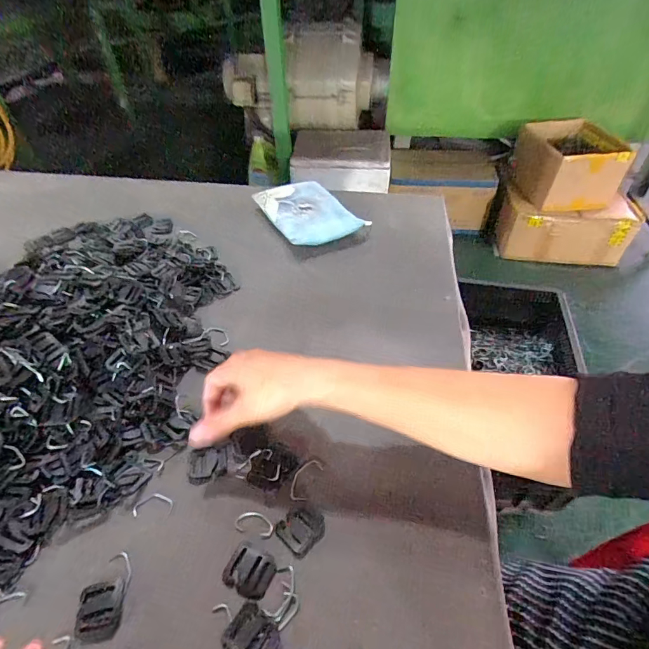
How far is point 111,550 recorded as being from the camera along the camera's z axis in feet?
1.076

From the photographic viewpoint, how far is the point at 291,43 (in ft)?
4.942

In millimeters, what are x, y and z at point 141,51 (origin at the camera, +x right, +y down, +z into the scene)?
(-892, -1329, 2009)

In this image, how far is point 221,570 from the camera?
0.319 m

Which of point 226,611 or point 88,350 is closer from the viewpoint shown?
point 226,611

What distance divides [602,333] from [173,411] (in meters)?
1.416

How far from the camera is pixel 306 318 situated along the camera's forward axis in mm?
526

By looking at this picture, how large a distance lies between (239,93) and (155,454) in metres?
1.723

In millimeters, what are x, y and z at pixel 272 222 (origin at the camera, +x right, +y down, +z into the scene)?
(-82, -159, 643)

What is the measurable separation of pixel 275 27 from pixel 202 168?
837 millimetres

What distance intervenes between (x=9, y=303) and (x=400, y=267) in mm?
480

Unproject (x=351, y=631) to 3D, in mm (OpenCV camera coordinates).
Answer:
(19, 217, 292)

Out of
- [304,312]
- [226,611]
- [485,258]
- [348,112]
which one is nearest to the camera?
[226,611]

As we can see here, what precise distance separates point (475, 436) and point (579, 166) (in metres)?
1.320

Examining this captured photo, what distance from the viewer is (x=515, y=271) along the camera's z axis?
1549 mm

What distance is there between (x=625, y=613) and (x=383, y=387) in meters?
0.306

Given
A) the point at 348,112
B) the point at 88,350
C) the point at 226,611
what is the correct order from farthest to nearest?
the point at 348,112 → the point at 88,350 → the point at 226,611

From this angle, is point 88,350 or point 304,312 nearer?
point 88,350

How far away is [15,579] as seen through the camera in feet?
1.032

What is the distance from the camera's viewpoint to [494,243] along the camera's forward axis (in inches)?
59.54

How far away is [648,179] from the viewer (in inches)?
55.87

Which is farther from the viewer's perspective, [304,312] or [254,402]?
[304,312]

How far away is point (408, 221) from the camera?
0.675 metres
